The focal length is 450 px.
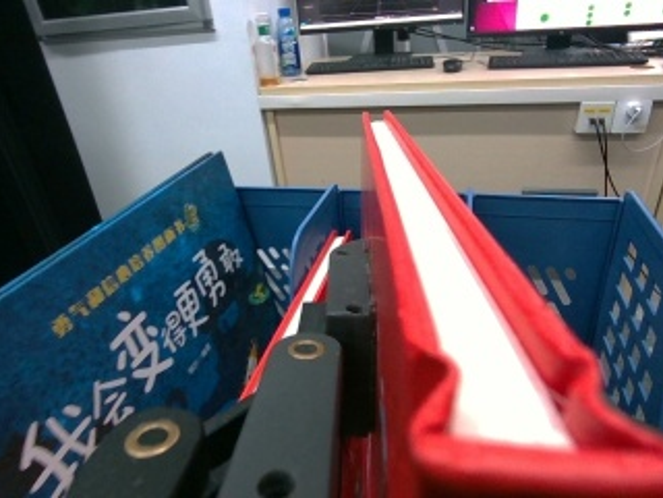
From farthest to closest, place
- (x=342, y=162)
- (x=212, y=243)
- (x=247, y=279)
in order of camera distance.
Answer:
1. (x=342, y=162)
2. (x=247, y=279)
3. (x=212, y=243)

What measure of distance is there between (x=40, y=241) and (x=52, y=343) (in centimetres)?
155.1

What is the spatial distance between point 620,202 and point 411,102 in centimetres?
113.3

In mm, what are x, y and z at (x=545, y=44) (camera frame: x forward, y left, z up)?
(1500, -737, 701)

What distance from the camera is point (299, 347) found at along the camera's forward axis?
0.249ft

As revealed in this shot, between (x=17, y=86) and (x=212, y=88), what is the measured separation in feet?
1.744

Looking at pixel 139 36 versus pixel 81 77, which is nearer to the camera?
pixel 139 36

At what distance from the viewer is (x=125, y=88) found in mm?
1512

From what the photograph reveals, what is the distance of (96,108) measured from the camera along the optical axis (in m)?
1.581

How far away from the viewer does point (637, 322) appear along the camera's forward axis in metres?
0.211

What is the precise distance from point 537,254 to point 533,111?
1117mm

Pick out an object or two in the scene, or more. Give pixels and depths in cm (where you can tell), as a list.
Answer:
- red book [454,312]
- blue book [102,351]: 19.3 cm

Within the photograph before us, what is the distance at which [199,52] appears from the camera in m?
1.384

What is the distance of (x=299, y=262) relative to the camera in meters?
0.226

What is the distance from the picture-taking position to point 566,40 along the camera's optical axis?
1458 mm

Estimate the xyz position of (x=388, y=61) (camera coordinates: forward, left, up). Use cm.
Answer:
(155.8, -20.1, 65.5)

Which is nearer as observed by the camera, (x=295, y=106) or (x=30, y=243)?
(x=295, y=106)

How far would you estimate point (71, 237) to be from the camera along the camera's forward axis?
1.545m
